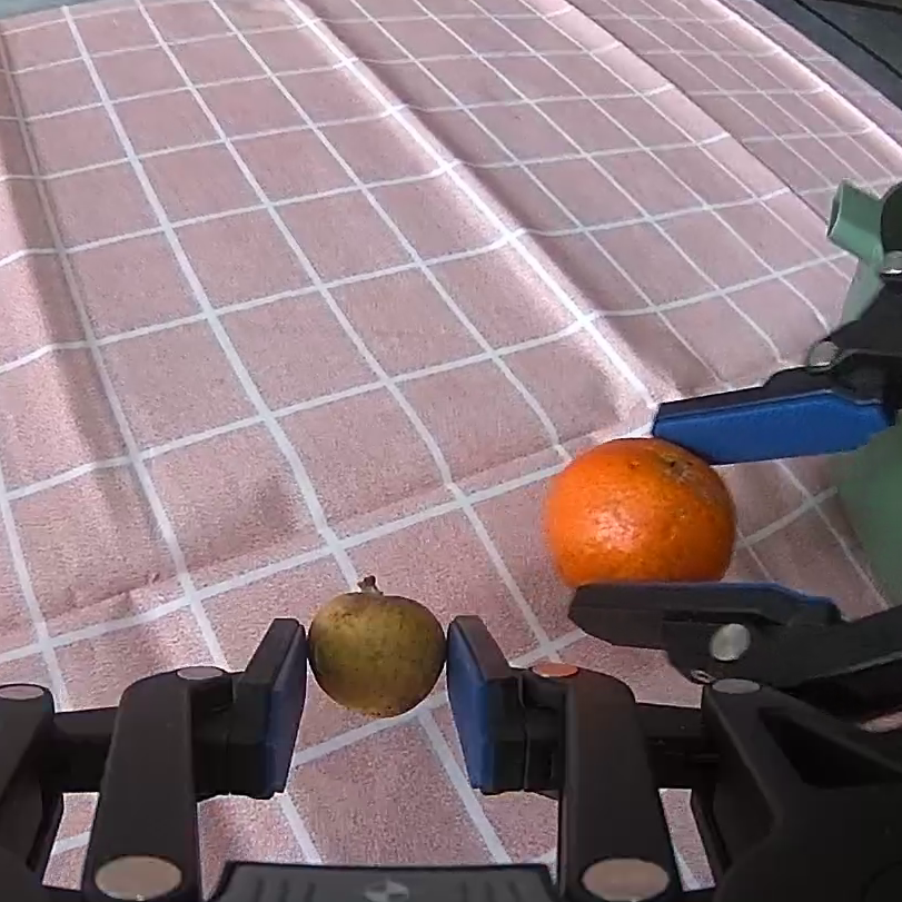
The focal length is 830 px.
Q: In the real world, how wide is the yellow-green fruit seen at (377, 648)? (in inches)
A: 1.0
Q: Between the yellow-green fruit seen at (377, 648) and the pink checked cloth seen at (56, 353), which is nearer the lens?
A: yellow-green fruit
